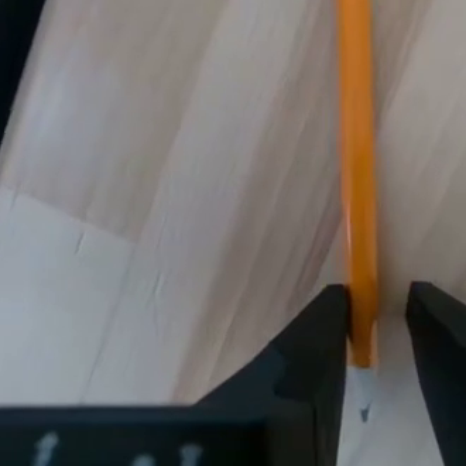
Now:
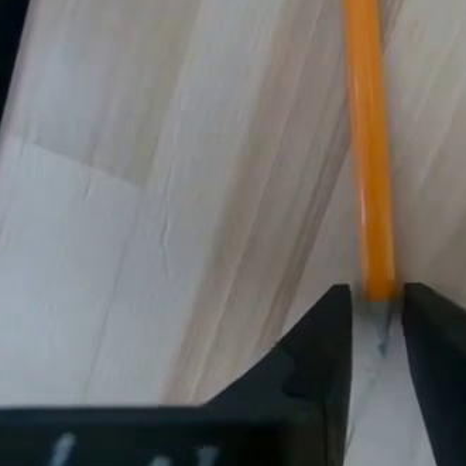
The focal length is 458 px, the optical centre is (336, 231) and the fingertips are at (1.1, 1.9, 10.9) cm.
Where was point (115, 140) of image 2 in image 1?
[108, 197]
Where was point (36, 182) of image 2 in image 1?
[26, 233]
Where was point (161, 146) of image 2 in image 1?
[156, 203]
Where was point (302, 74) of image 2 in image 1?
[299, 142]
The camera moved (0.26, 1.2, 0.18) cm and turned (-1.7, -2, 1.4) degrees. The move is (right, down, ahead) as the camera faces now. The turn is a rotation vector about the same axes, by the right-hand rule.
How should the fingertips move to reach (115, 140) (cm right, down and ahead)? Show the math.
In image 1: (108, 197)
Lens distortion: small
With the camera's turn undone = (108, 197) rotated by (1.7, 2, -1.4) degrees = (126, 189)
Disparity in y = 189 − 140 = 49 px
Pixels from centre = 189 − 231 = -42 px
Depth = (focal length × move down − pixels from centre × move ahead) ÷ disparity = (458 × 1.2 − (-42) × 0.18) ÷ 49 = (549.6 − (-7.56)) ÷ 49 = 557.16 ÷ 49 = 11.4 cm
Right of the camera = (x − centre x) × depth ÷ focal length = (115 − 336) × 11.4 ÷ 458 = -5.5 cm
Down from the camera = (y − centre y) × depth ÷ focal length = (140 − 231) × 11.4 ÷ 458 = -2.3 cm
From the fingertips = (right, down, depth) − fingertips = (-5.5, -2.3, 11.4) − (1.1, 1.9, 10.9) = (-6.6, -4.2, 0.5) cm
Between the fingers? no
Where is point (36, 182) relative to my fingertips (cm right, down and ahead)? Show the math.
In image 1: (26, 233)
Lens distortion: small
With the camera's turn undone = (26, 233) rotated by (1.7, 2, -1.4) degrees = (49, 227)
Disparity in y = 227 − 182 = 45 px
Pixels from centre = 227 − 231 = -4 px
Depth = (focal length × move down − pixels from centre × move ahead) ÷ disparity = (458 × 1.2 − (-4) × 0.18) ÷ 45 = (549.6 − (-0.72)) ÷ 45 = 550.32 ÷ 45 = 12.2 cm
Right of the camera = (x − centre x) × depth ÷ focal length = (36 − 336) × 12.2 ÷ 458 = -8.0 cm
Down from the camera = (y − centre y) × depth ÷ focal length = (182 − 231) × 12.2 ÷ 458 = -1.3 cm
From the fingertips = (right, down, depth) − fingertips = (-8.0, -1.3, 12.2) − (1.1, 1.9, 10.9) = (-9.1, -3.2, 1.3) cm
Between the fingers? no
